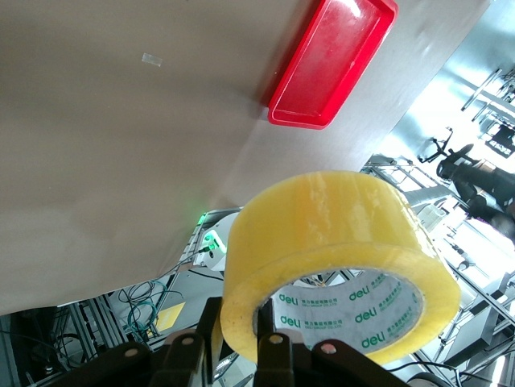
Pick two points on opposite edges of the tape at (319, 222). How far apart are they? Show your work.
True size: about 8.8 cm
Opposite edges: (226, 265), (445, 268)
Size in pixels = sqrt((445 - 226)^2 + (268 - 265)^2) = 219 px
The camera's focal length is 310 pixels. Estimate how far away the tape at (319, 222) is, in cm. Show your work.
Depth = focal length * true size / size in pixels = 310 * 8.8 / 219 = 12.5 cm
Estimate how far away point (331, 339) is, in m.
0.112
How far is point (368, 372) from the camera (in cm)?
9.6
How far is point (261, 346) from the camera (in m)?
0.113
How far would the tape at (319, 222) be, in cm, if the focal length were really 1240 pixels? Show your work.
Depth = focal length * true size / size in pixels = 1240 * 8.8 / 219 = 49.8 cm
